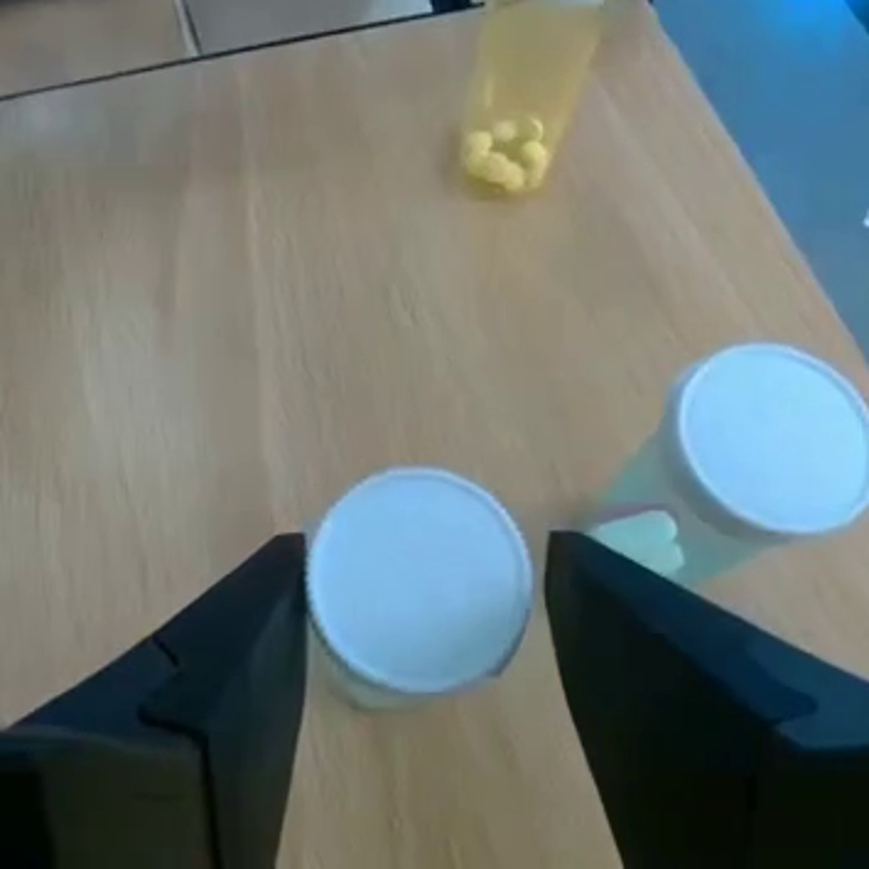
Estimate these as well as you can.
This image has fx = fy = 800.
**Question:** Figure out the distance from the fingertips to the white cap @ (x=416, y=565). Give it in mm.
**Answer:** Around 15 mm.

